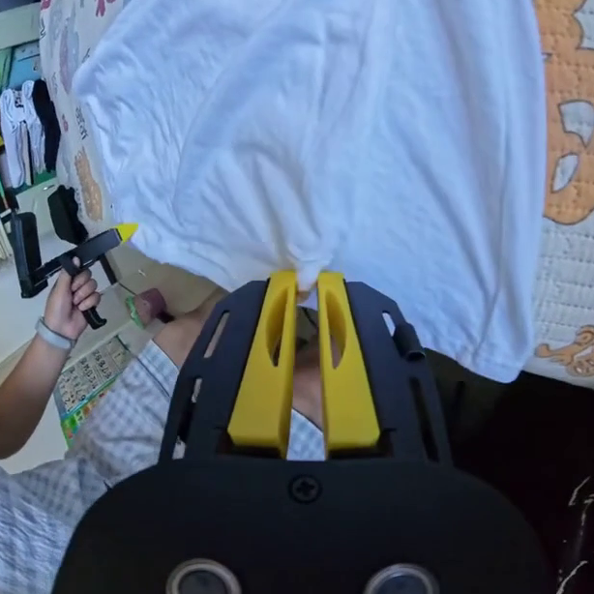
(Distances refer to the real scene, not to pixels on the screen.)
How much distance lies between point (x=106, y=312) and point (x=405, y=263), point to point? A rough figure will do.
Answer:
260 centimeters.
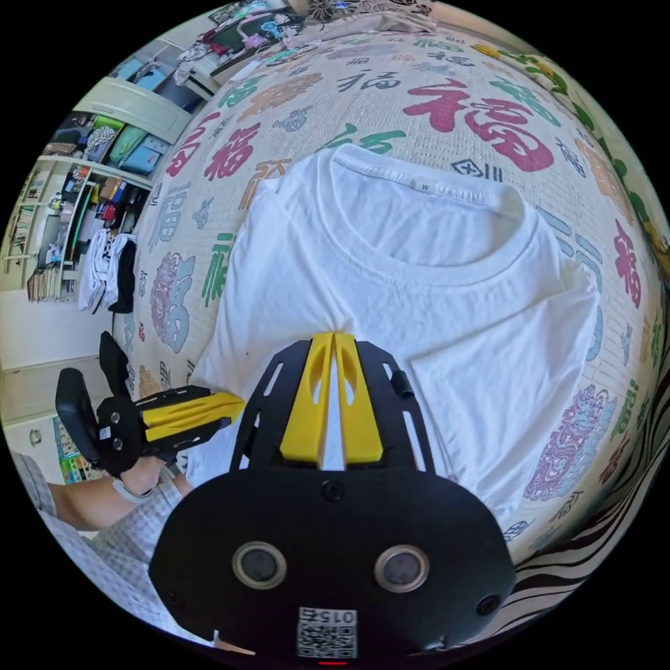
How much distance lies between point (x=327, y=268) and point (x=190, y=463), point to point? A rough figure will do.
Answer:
44 centimeters.
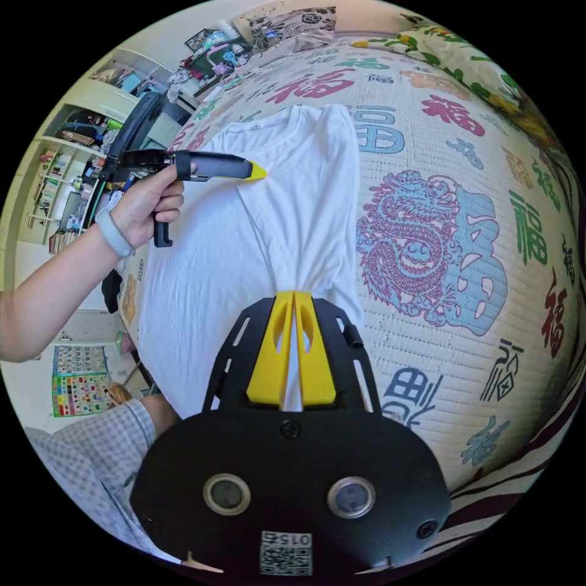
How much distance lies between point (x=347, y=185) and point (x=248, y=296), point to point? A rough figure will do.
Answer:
17 centimeters.
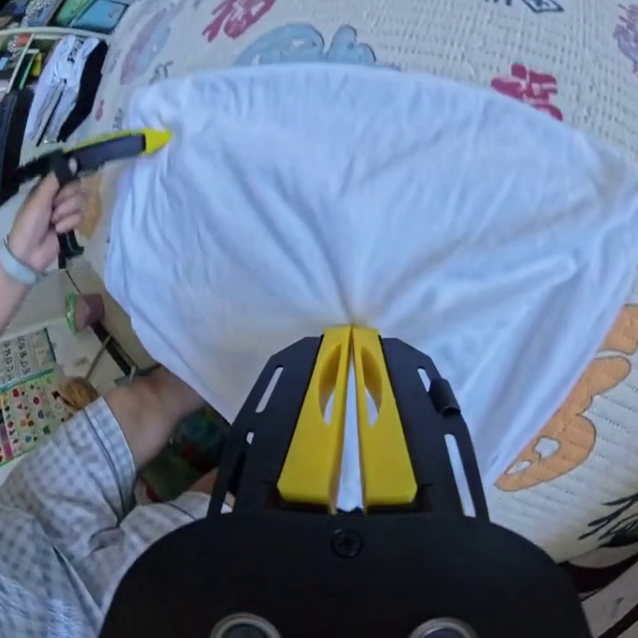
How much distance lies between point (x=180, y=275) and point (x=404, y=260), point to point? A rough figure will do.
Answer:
20 centimeters.
